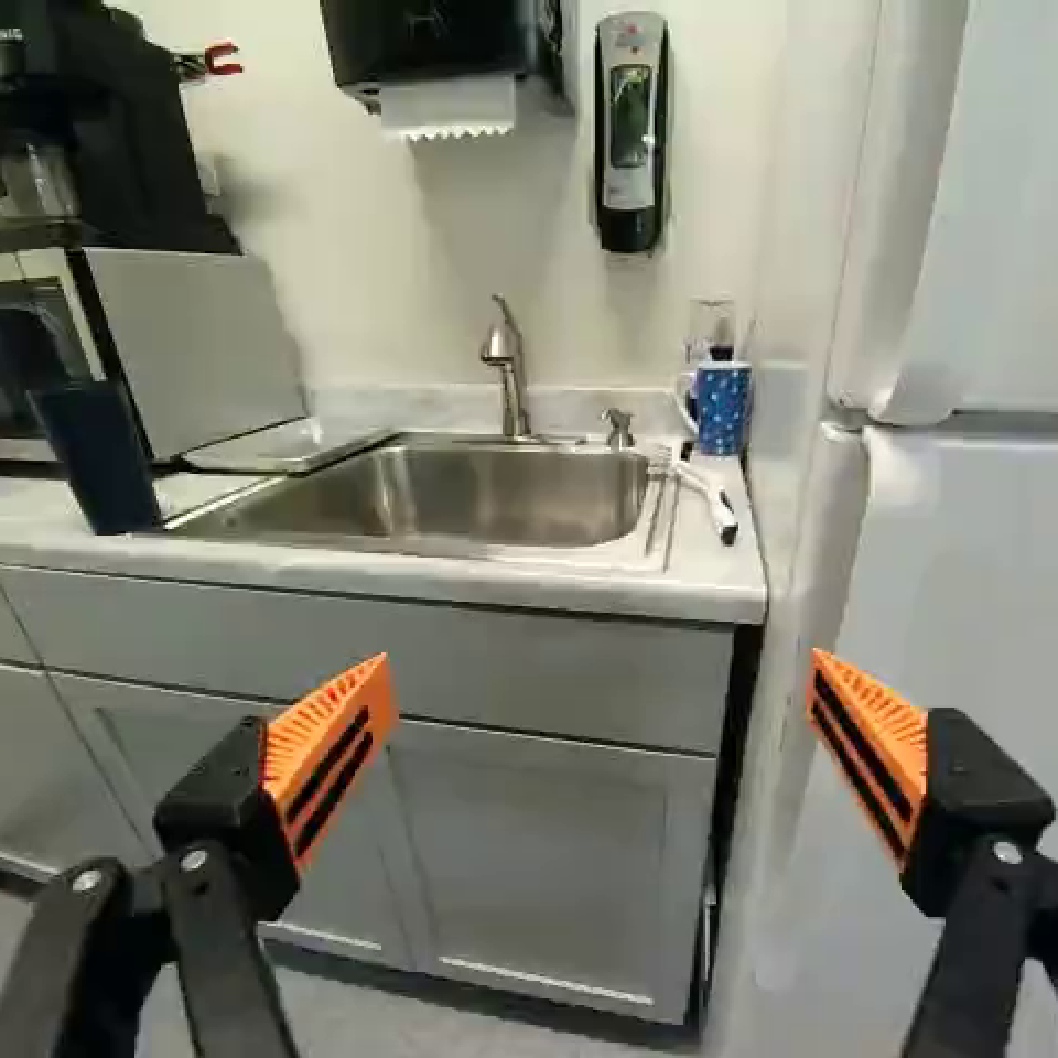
Input: Which way would a fan aimed from the blue patterned cup located at (719,406) at the tall dark cup located at (98,459) push the air, left or right as seen by the camera?
Options: left | right
Output: left
Input: After the wrist spins the camera half a turn around its viewing axis, where would the blue patterned cup located at (719,406) be relative to the tall dark cup located at (98,459): right or left?
Options: right | left
Output: left
